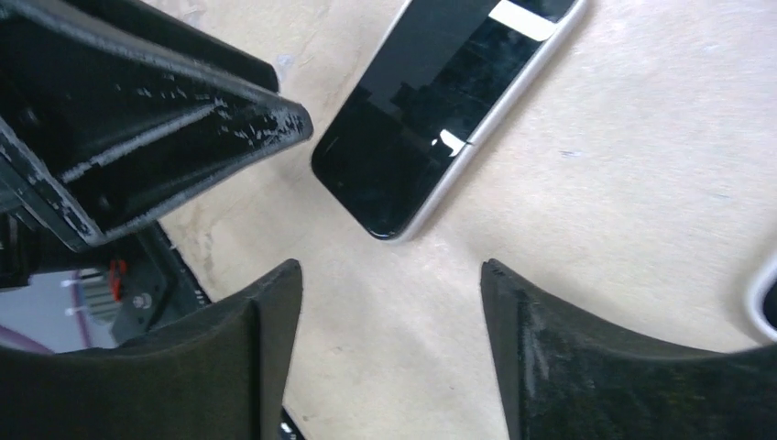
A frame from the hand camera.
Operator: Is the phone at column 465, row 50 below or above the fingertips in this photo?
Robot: above
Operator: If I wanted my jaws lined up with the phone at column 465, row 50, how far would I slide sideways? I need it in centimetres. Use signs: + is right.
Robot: 3.3
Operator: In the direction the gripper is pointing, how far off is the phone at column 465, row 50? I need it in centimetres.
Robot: 9.4
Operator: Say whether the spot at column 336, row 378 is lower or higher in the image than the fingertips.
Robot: lower
